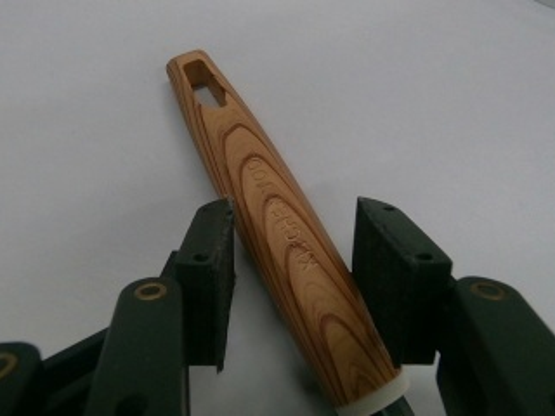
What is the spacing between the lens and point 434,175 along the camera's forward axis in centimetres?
13.4

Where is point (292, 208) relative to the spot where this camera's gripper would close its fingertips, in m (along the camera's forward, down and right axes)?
(-0.017, -0.007, 0.001)

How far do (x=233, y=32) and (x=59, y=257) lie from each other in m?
0.11

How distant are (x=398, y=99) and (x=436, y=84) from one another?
1.8 cm

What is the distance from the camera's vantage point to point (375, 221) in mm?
83

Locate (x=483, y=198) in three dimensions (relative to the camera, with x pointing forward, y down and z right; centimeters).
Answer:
(13.3, -0.3, 7.0)

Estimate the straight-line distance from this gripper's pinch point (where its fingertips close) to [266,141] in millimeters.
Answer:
30

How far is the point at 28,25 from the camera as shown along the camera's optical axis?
0.465 ft

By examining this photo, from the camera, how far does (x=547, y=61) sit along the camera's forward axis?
15.7cm

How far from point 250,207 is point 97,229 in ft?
0.18

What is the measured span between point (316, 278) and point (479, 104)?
0.10 meters

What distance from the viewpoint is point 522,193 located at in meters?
0.14

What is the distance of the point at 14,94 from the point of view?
13.1 centimetres

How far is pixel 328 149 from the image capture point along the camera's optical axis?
0.13 m

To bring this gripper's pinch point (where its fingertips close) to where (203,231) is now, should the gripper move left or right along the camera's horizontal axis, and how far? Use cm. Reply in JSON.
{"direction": "left", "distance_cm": 1.8}

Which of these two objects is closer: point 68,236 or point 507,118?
point 68,236

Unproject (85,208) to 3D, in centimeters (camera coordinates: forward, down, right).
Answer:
(11.9, 0.0, -6.2)

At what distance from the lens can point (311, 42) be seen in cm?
15.1

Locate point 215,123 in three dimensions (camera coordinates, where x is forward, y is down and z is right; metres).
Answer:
(0.119, -0.027, -0.020)

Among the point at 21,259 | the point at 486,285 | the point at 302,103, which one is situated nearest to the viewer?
the point at 486,285

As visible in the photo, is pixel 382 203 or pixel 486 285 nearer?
pixel 486 285

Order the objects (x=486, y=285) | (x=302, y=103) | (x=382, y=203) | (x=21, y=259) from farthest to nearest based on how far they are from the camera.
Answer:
(x=302, y=103)
(x=21, y=259)
(x=382, y=203)
(x=486, y=285)

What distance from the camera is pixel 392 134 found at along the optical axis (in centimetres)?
13.9

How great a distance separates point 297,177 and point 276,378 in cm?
6.3

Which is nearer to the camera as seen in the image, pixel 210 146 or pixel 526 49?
pixel 210 146

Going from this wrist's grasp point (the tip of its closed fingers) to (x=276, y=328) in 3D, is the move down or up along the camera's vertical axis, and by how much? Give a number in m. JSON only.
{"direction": "down", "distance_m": 0.028}

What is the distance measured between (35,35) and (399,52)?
143 mm
